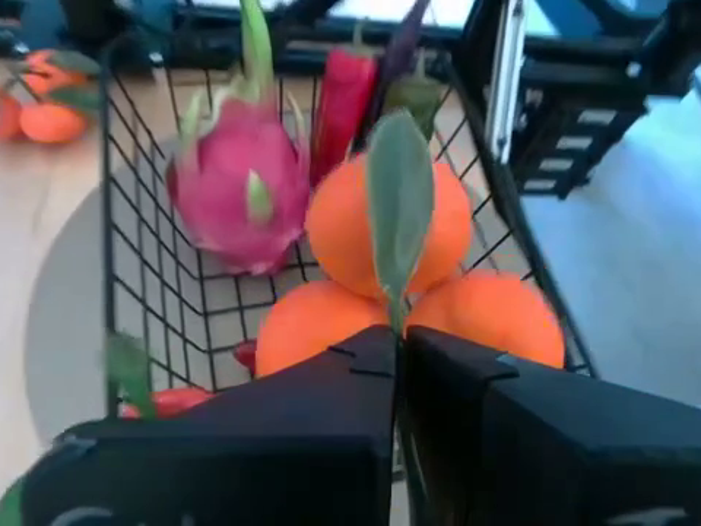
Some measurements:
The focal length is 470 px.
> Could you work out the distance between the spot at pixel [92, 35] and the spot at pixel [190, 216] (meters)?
0.227m.
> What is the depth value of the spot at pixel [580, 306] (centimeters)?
118.8cm.
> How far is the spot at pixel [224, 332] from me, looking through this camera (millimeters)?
345mm.
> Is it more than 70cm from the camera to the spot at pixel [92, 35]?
Nope.
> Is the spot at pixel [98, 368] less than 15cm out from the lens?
Nope.
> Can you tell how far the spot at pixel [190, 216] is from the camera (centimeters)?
32.2cm.
